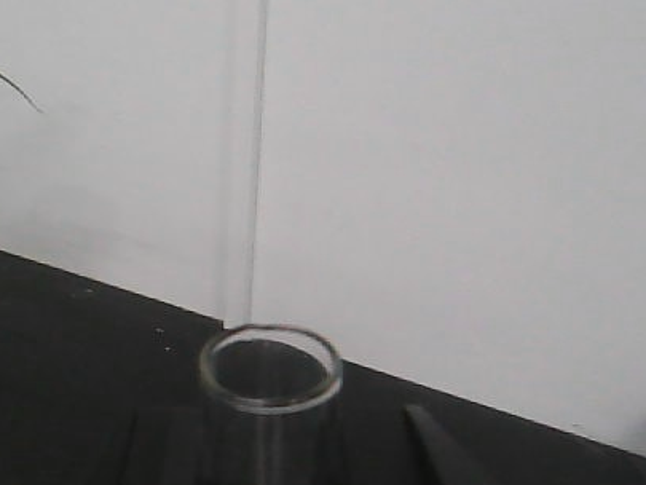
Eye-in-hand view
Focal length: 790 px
Question: Tell me the distance between the camera and the spot at <7, 145>.
(1) 37.2 inches
(2) 11.8 inches
(3) 20.9 inches
Answer: (1) 37.2 inches

Question: Tell me the distance between the camera and the spot at <112, 428>.
(1) 12.9 inches
(2) 57.3 inches
(3) 27.1 inches
Answer: (3) 27.1 inches

Question: Tell me the distance between the camera and the spot at <35, 458>.
(1) 25.2 inches
(2) 40.3 inches
Answer: (1) 25.2 inches

